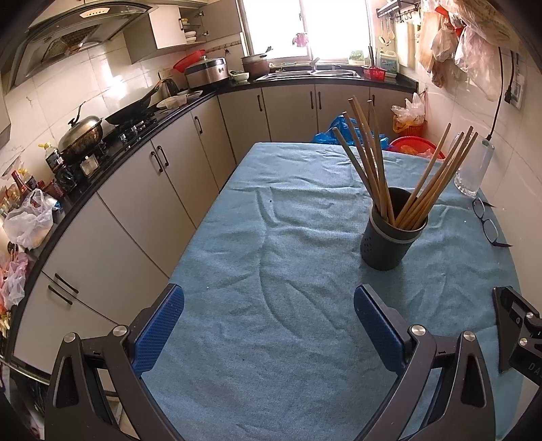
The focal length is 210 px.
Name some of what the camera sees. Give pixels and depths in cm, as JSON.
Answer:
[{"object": "dark round utensil holder", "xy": [390, 240], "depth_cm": 22.6}, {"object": "blue cloth-covered table", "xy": [271, 254], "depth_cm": 33.1}]

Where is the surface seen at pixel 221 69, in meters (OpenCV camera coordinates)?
(-0.358, -1.154, 1.192)

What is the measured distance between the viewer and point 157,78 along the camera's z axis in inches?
48.65

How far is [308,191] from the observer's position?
420 millimetres

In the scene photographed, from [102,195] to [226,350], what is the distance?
0.79 metres

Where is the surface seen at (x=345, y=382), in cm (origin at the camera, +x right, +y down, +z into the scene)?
(9.0, 18.7, 18.6)

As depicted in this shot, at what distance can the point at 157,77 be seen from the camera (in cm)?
123.4

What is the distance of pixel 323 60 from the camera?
1355 mm

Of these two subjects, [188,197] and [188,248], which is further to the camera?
[188,197]

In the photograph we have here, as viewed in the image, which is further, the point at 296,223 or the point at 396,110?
the point at 396,110

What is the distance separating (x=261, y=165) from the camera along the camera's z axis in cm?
51.3

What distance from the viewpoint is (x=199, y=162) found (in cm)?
127.0

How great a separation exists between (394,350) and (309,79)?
1.45m

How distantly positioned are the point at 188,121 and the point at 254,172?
90.3cm

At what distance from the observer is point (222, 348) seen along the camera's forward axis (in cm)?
23.7

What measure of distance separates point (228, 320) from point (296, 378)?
0.399ft

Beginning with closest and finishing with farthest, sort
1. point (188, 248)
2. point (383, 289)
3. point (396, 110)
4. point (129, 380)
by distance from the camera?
point (129, 380)
point (383, 289)
point (188, 248)
point (396, 110)

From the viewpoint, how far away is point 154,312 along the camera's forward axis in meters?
0.08
